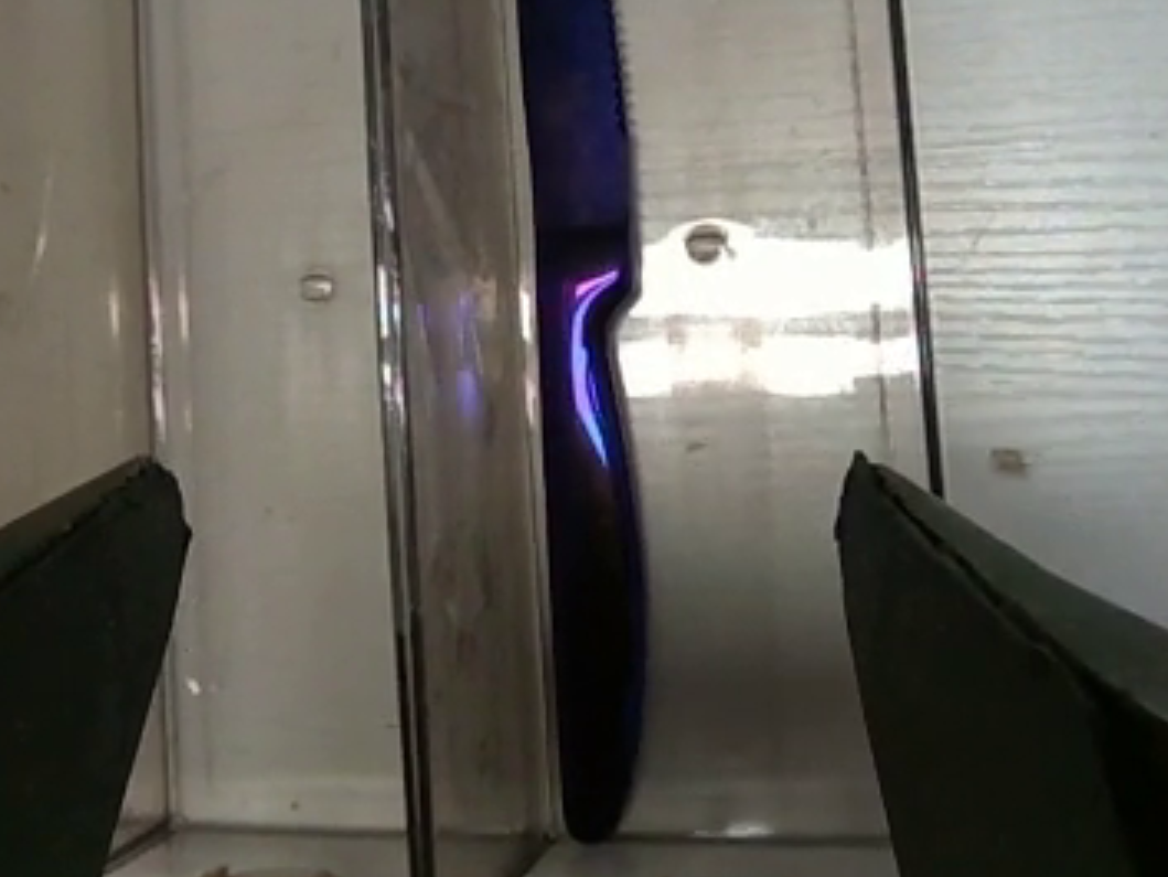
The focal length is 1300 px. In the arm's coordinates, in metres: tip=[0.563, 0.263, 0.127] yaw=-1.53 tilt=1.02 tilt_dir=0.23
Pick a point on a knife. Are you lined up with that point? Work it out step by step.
Knife: at (584, 332)
Going straight down, the gripper lands at: (683, 492)
Offset right in the image ~ -0.018 m
Offset up in the image ~ 0.031 m
Image right, in the arm's axes = (cos(yaw), sin(yaw)) = (cos(-1.53), sin(-1.53)) = (0.041, -0.999)
Image up, in the arm's axes = (-sin(yaw), cos(yaw)) = (0.999, 0.041)
Move = offset right * image right + offset up * image up = -0.018 * (0.041, -0.999) + 0.031 * (0.999, 0.041) = (0.030, 0.019) m
New position = tip + move = (0.563, 0.263) + (0.030, 0.019) = (0.593, 0.282) m
Length of the move = sqrt(0.030**2 + 0.019**2) = 0.036 m
Lined up (within 0.02 m)? 0.036 >= 0.02, so no
